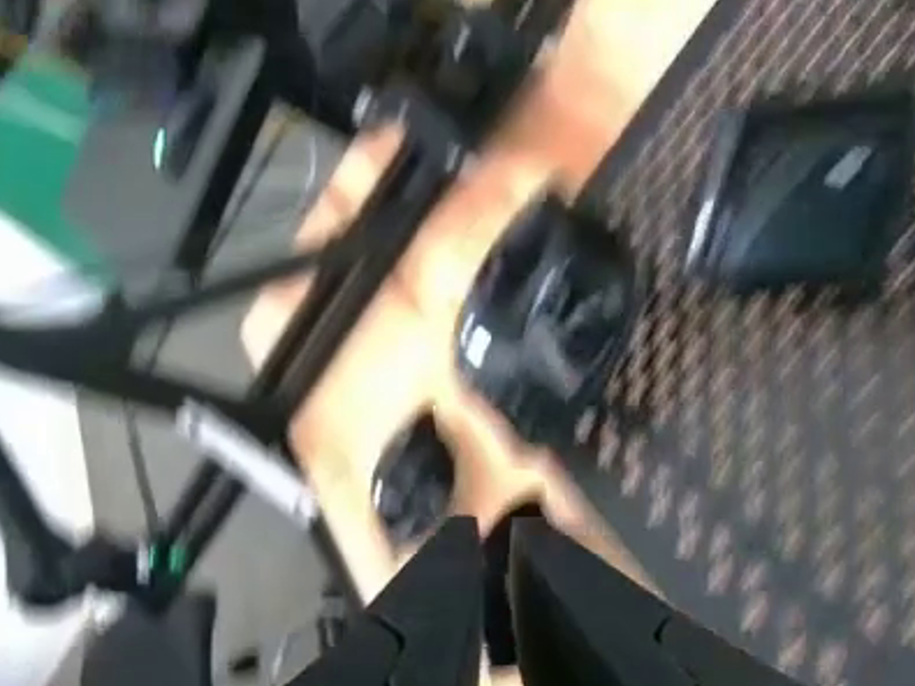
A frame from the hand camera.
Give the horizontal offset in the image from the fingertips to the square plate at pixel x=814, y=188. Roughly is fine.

111 mm right

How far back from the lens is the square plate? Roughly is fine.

Approximately 238 mm

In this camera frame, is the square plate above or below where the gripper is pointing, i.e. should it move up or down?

Up

